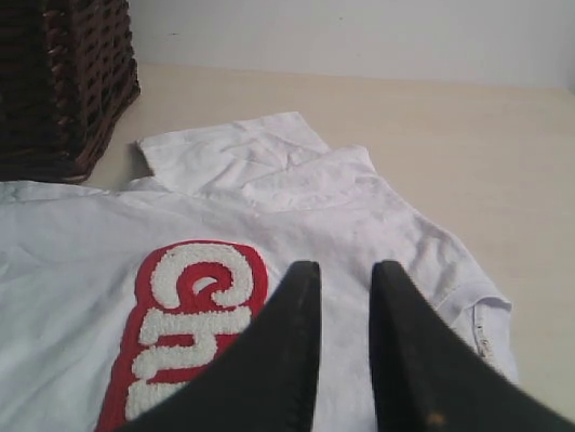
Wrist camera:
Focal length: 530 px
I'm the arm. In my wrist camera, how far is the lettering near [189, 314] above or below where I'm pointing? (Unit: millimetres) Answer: down: 130
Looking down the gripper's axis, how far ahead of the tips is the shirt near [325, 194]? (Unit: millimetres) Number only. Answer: 302
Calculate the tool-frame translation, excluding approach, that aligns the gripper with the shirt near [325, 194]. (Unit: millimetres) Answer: left: 12, down: 117
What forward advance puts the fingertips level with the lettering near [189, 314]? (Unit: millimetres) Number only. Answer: 164
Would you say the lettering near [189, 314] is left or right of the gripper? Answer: left
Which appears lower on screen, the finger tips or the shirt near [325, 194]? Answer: the finger tips
